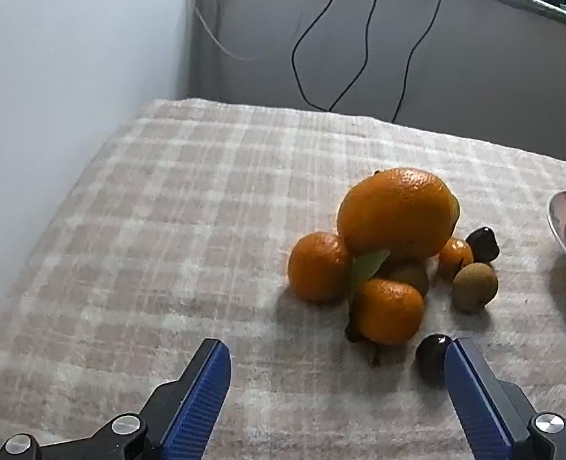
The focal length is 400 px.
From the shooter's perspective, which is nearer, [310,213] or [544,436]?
[544,436]

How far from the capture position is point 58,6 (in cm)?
23.3

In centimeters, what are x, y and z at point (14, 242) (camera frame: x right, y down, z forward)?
(-19.1, 0.7, 23.5)

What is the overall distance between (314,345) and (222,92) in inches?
23.44

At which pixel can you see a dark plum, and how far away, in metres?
[433,359], 0.183 metres

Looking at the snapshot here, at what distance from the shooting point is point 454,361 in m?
0.102

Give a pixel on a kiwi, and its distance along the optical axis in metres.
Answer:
[473, 287], 0.215 metres

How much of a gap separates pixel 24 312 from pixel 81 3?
0.797ft

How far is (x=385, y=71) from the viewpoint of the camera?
0.637 m

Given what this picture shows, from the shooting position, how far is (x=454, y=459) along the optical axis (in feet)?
0.496

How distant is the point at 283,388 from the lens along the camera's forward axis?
0.181 meters

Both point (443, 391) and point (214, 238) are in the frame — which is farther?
point (214, 238)

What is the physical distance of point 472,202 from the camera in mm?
320

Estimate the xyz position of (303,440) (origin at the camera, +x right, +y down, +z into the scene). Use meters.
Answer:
(0.007, 0.094, 0.160)

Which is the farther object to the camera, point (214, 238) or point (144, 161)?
point (144, 161)

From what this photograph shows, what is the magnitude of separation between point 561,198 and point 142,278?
0.338 m

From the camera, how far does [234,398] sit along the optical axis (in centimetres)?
17.5

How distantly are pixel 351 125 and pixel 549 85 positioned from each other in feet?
1.696

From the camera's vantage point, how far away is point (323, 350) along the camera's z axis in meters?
0.200
